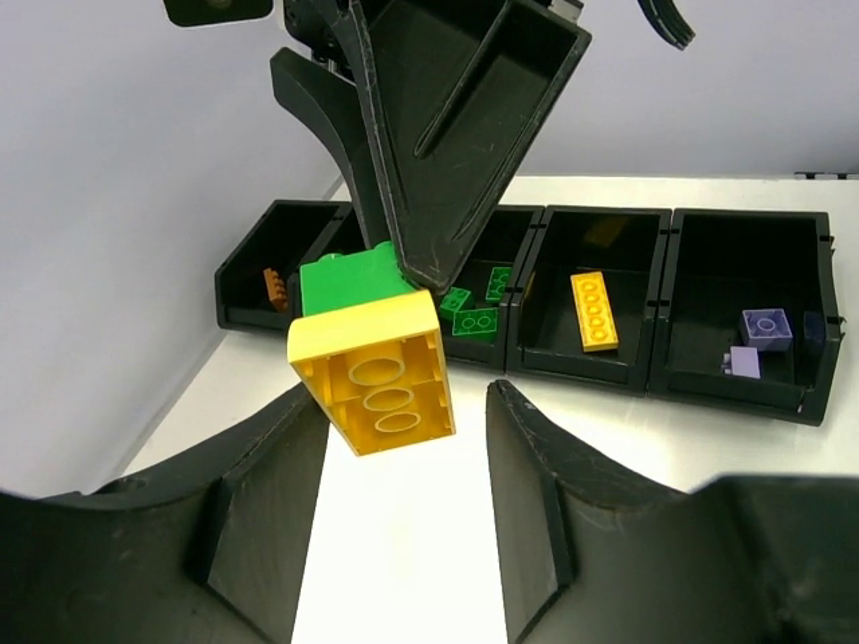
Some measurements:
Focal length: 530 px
Horizontal direction for moving the yellow brick located at (368,361) to the lilac brick located at (765,328)? (left/right)
right
Does the width of the yellow brick located at (368,361) fall short of 0.5 inches?
nope
Horizontally, relative to the green brick located at (338,282), is the lilac brick located at (765,328) left or right in the picture?
right
The green brick located at (338,282) is the target. Does the lilac brick located at (765,328) need to go farther from the camera or closer to it to reach it? Answer with one word.
closer
